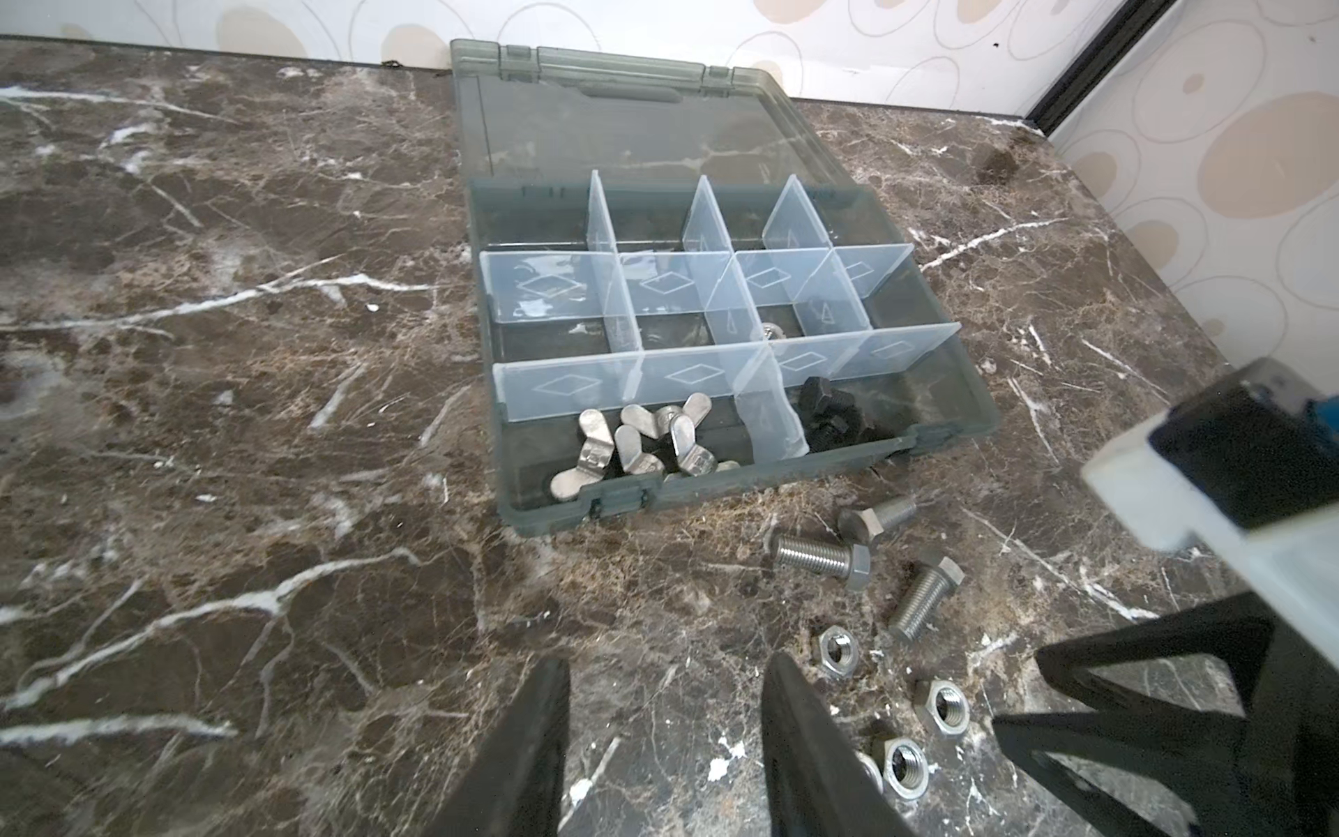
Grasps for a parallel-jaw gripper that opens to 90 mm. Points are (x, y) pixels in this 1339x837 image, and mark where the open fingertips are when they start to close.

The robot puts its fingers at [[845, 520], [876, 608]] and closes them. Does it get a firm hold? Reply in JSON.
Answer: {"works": false, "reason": "slips"}

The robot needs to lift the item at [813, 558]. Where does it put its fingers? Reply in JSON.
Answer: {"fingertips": [[808, 594], [817, 525]]}

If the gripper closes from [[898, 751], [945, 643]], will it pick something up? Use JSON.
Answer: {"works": false, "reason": "blocked"}

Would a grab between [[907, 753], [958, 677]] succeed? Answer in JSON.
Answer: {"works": false, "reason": "blocked"}

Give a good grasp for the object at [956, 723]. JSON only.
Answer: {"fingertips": [[927, 659], [944, 762]]}

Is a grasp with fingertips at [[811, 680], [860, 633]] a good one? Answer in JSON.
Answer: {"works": true}

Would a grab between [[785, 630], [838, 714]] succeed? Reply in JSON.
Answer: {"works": false, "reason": "slips"}

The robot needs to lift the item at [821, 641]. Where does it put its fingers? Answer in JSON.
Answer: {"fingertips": [[824, 604], [843, 701]]}

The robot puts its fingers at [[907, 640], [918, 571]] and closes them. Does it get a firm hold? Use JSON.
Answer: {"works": false, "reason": "too_narrow"}

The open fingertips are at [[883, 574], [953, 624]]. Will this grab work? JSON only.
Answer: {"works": true}

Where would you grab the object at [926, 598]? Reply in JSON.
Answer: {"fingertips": [[886, 578], [943, 624]]}

